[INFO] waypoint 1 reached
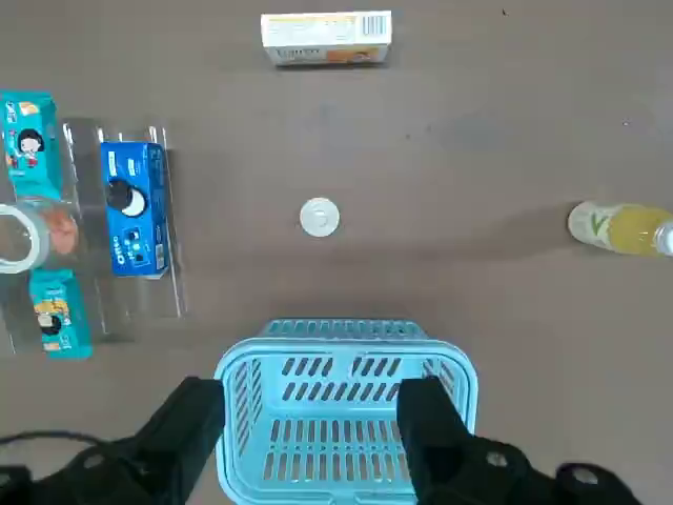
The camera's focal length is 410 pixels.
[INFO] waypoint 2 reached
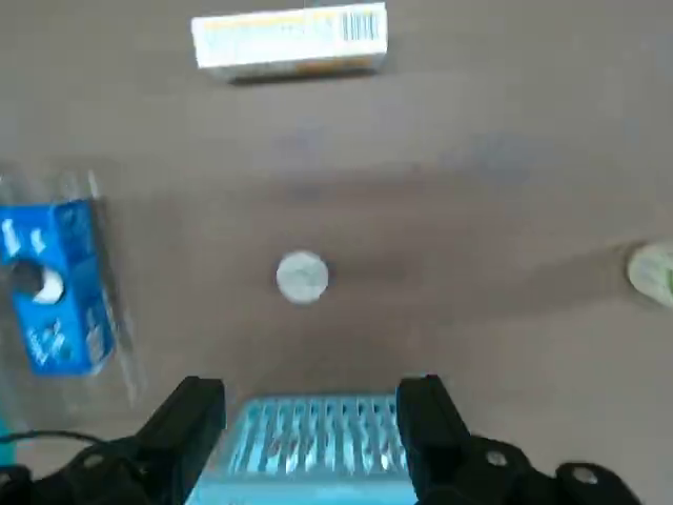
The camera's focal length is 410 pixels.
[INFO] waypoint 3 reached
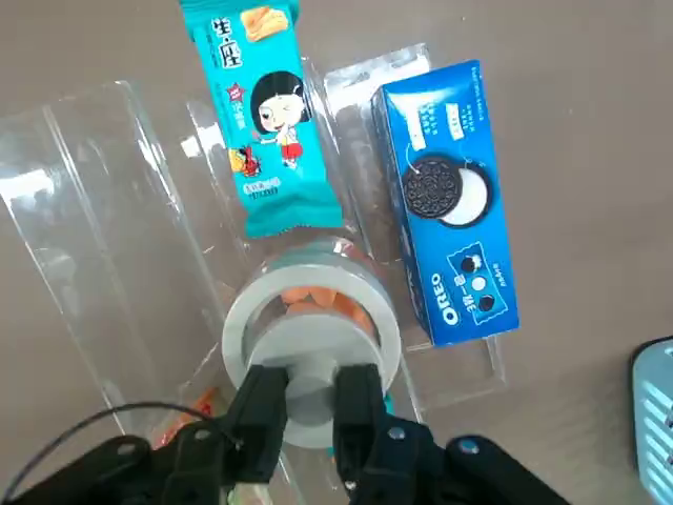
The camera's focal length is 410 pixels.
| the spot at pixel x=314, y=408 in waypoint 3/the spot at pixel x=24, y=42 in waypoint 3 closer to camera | The spot at pixel x=314, y=408 in waypoint 3 |
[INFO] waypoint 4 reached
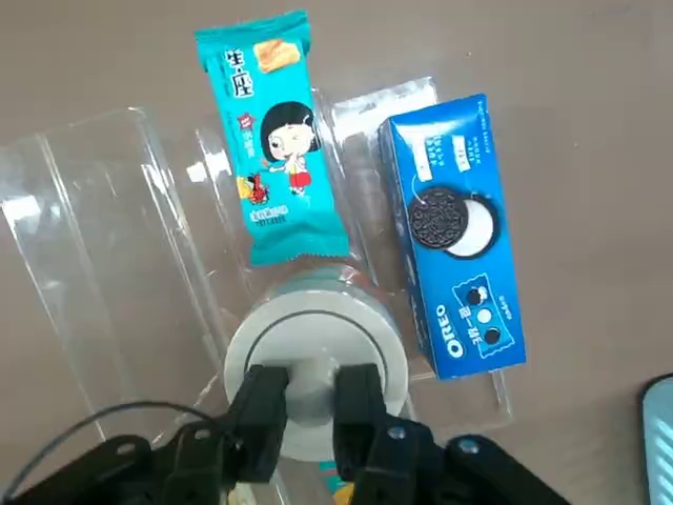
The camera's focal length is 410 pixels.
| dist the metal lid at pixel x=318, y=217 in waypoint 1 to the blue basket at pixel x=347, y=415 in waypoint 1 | 335 mm |
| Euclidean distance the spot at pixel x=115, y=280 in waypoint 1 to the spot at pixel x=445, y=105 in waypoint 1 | 574 mm |
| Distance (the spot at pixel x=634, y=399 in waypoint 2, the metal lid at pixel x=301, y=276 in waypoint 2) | 472 mm |
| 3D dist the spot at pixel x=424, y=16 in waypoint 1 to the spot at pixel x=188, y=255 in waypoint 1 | 496 mm |
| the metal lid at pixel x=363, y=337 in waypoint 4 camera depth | 164 mm |
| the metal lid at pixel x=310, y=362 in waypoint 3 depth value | 150 mm |
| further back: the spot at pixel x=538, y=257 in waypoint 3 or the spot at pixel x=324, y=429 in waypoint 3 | The spot at pixel x=538, y=257 in waypoint 3 |
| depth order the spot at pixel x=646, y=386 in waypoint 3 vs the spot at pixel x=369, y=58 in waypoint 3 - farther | The spot at pixel x=646, y=386 in waypoint 3 |
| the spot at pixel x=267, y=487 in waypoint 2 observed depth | 344 mm |
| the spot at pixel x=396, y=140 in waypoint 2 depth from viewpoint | 442 mm |
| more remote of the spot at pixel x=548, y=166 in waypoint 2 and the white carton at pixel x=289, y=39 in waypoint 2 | The spot at pixel x=548, y=166 in waypoint 2 |
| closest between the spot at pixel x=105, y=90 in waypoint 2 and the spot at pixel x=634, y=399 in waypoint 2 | The spot at pixel x=105, y=90 in waypoint 2 |
